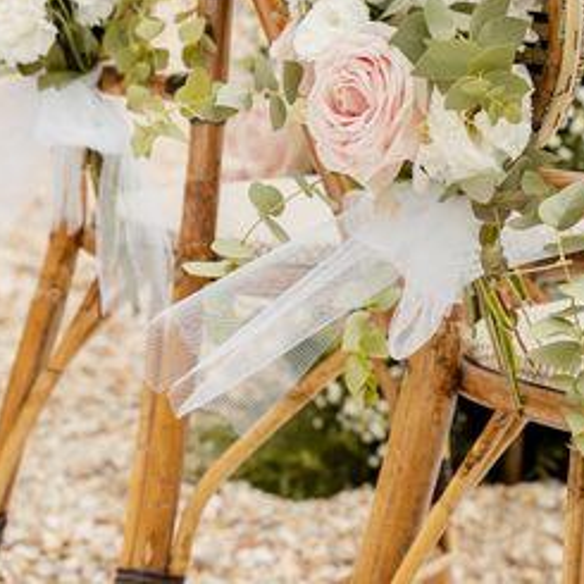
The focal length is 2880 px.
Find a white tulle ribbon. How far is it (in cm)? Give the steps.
Position in the image: (320, 294)
Opposite edges: (148, 380), (544, 227)
Size in pixels = √((544 − 148)² + (380 − 227)²) = 425 px
Real size ≈ 27.8 cm
Distance = focal length × real size ÷ size in pixels = 2880 × 27.8 ÷ 425 = 188.4 cm
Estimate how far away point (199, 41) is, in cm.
212.0
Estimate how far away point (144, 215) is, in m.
2.253
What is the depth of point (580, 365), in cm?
172.9
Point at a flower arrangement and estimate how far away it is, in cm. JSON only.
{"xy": [423, 165], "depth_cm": 181.7}
